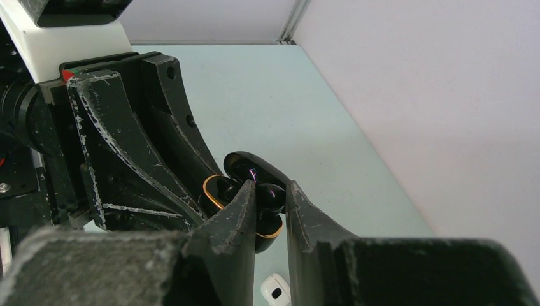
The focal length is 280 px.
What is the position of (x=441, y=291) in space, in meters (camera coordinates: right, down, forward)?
(0.019, 0.015, 0.030)

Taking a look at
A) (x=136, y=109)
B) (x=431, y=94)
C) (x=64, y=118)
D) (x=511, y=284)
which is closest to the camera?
(x=511, y=284)

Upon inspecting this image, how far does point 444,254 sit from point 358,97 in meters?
0.821

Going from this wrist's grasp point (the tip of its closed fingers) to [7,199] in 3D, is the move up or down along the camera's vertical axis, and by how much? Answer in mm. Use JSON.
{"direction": "down", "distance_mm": 50}

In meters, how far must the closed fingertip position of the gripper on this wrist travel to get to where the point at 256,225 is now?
0.023

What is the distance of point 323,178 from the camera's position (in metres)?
0.657

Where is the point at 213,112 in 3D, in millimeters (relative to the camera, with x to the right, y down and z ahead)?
(-136, -95, 637)

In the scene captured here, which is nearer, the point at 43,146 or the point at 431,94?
the point at 43,146

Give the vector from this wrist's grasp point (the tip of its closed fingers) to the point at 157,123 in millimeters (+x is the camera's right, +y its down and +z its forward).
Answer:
(-73, -37, 28)

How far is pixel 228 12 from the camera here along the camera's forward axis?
2.611ft

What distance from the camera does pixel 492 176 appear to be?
0.571 metres

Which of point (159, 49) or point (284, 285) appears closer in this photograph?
point (284, 285)

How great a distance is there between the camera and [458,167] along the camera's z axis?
621mm

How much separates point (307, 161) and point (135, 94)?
53.3 centimetres

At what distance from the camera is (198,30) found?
800mm

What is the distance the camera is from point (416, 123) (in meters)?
0.678

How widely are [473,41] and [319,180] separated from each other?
1.393ft

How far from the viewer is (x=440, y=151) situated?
0.646 metres

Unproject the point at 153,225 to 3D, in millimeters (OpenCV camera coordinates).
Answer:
(-74, 45, 170)

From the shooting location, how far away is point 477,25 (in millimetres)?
534

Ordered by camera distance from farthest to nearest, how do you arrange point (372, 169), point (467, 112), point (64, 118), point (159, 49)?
point (372, 169) > point (159, 49) > point (467, 112) > point (64, 118)

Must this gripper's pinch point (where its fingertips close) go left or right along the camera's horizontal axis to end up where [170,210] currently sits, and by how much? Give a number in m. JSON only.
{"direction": "left", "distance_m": 0.059}

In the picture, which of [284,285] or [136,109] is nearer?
[136,109]

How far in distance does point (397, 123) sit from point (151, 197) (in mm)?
696

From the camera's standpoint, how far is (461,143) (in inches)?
23.77

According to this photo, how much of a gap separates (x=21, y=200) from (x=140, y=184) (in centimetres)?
39.0

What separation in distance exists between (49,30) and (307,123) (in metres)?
0.646
